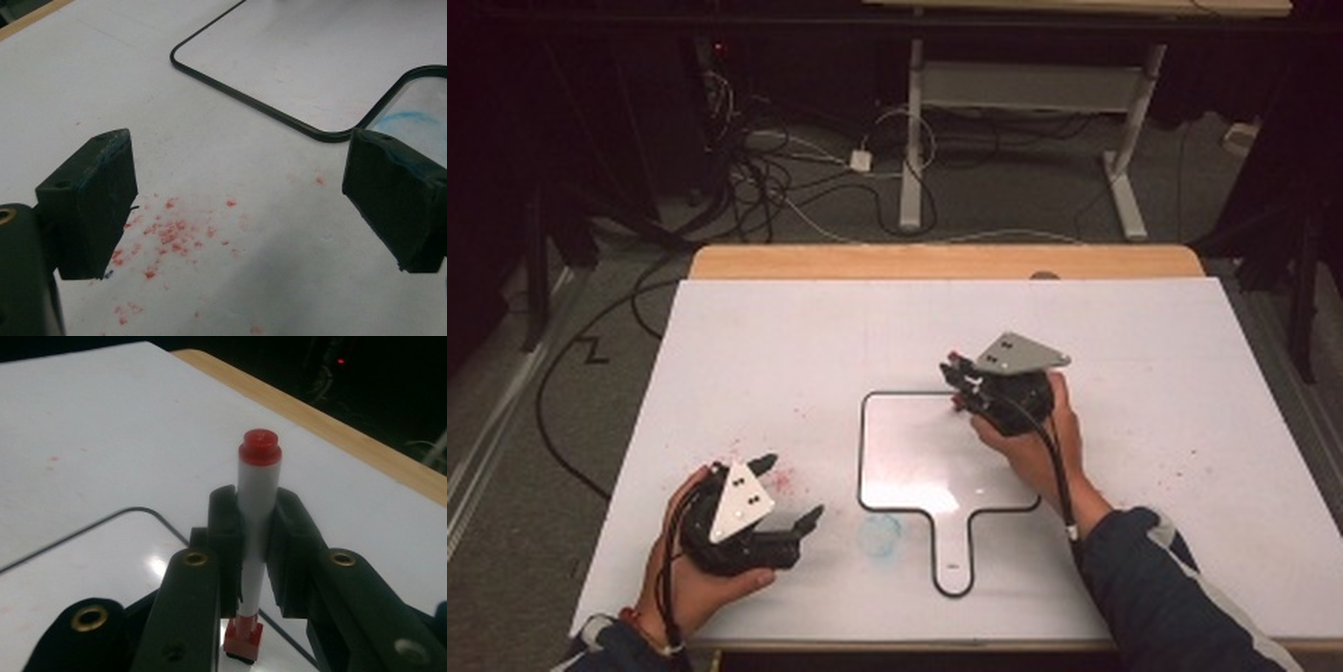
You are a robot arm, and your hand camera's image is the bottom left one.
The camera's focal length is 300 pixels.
(1) Please give distance of the spot at pixel <14, 503> from the red cap at <262, 450>.
A. 20 cm
B. 3 cm
C. 5 cm
D. 10 cm
Solution: A. 20 cm
(2) Depth to the marker at <255, 525>, please.
A. 15 cm
B. 9 cm
C. 6 cm
Solution: B. 9 cm
(3) From where the camera is, is the spot at pixel <396, 378> the more distant one compared to the red cap at <262, 450>?
A. No
B. Yes
Solution: B. Yes
(4) What depth does the camera see the spot at pixel <337, 570> at?
A. 14 cm
B. 3 cm
C. 29 cm
D. 7 cm
Solution: D. 7 cm
(5) Find the real distance, not the image one, between the marker at <255, 525> and the spot at pixel <191, 405>.
A. 8 cm
B. 12 cm
C. 18 cm
D. 27 cm
Solution: D. 27 cm
(6) Report the depth difference of the spot at pixel <25, 658> with respect to the spot at pixel <246, 545>.
A. 19 cm
B. 9 cm
C. 4 cm
Solution: C. 4 cm
(7) Work out whether the spot at pixel <191, 405> or the spot at pixel <14, 503> is the more distant one.
A. the spot at pixel <191, 405>
B. the spot at pixel <14, 503>
Solution: A. the spot at pixel <191, 405>
(8) depth of the spot at pixel <386, 544>
A. 23 cm
B. 12 cm
Solution: A. 23 cm
